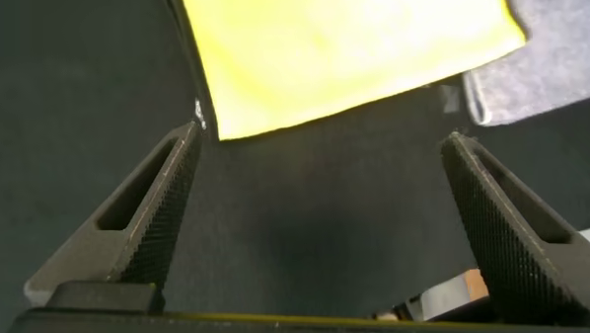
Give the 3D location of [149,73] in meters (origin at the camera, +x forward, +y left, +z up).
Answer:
(0.251, 0.116, 0.074)

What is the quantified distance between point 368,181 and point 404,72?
103 millimetres

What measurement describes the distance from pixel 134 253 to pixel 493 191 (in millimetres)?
99

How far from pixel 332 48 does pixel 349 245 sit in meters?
0.18

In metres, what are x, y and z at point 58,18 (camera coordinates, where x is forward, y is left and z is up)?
(0.234, 0.176, 0.111)

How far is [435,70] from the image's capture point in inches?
11.53

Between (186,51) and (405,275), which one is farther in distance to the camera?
(405,275)

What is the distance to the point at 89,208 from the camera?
0.24m

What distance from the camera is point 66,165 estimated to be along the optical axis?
0.24 m

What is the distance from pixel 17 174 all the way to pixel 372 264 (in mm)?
306

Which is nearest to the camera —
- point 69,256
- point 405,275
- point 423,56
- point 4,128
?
point 69,256

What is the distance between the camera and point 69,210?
24.2 centimetres

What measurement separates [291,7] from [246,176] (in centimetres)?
14.4

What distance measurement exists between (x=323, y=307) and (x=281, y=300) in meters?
0.04

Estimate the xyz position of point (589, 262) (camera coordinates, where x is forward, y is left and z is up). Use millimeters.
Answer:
(72, -66, -22)

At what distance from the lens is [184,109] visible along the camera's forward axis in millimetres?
259

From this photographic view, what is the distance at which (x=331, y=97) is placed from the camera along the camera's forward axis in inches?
10.71

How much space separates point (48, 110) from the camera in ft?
0.77

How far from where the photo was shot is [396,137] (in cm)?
30.7

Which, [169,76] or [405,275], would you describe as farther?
[405,275]

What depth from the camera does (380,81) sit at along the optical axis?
11.10 inches

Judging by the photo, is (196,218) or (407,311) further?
(407,311)

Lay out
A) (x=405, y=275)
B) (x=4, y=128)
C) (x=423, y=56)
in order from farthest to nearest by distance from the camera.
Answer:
(x=405, y=275), (x=423, y=56), (x=4, y=128)
